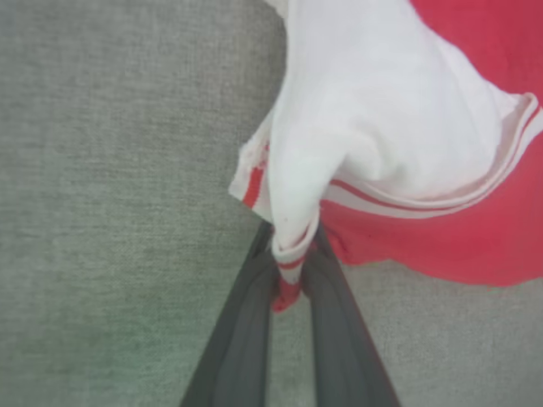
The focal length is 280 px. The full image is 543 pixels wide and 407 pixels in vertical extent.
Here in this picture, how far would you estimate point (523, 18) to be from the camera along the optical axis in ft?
0.45

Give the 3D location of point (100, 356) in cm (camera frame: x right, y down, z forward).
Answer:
(-6.0, 5.5, 10.5)

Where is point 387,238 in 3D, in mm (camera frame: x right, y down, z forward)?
(52, 16, 120)

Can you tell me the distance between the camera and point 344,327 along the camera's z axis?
0.06 meters

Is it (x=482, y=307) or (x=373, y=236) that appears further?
(x=482, y=307)

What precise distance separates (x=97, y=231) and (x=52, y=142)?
3.4 centimetres

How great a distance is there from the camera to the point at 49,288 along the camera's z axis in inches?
4.00

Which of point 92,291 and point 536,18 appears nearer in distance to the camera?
point 92,291

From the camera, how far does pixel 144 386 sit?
0.11 metres

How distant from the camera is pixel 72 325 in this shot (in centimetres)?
10.3

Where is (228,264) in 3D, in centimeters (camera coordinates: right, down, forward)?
(-1.6, 2.4, 11.2)

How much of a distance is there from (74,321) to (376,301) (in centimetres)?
11.9

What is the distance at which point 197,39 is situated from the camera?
111 millimetres

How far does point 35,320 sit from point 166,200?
5.9 centimetres

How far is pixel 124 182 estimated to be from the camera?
10.5 centimetres

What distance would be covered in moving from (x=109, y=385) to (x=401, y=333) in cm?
12.4

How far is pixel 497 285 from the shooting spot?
139 mm

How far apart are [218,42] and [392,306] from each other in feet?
0.46

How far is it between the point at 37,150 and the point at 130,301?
0.200ft

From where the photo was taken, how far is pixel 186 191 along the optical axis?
0.11 meters

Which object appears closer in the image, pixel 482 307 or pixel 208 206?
pixel 208 206
